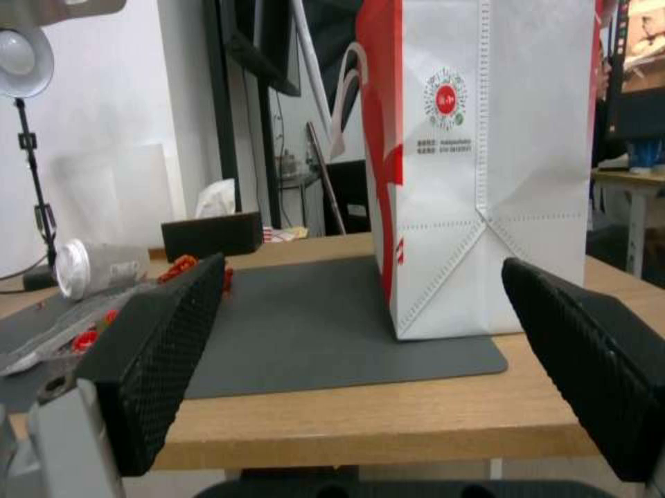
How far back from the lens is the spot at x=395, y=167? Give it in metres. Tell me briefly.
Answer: The spot at x=395, y=167 is at a depth of 0.336 m.
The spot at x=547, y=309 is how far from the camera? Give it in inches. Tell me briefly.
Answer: From where the picture was taken, the spot at x=547, y=309 is about 3.8 in away.
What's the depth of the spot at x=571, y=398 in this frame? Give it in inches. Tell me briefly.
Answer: The spot at x=571, y=398 sits 3.5 in from the camera.
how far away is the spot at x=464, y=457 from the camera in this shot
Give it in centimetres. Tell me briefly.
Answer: The spot at x=464, y=457 appears at a camera distance of 24.5 cm.
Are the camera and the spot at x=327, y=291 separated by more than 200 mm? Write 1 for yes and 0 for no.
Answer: 1
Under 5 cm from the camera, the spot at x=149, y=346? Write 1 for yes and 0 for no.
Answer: 0
